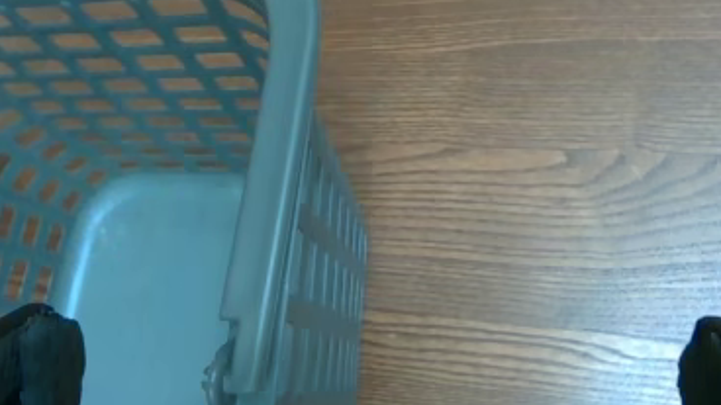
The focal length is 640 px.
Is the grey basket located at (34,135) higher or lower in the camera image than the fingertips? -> higher
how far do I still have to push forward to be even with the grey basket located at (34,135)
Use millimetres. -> 301
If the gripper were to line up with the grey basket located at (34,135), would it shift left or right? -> left
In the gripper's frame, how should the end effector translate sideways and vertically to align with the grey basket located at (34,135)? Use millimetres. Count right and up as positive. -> [-225, -122]
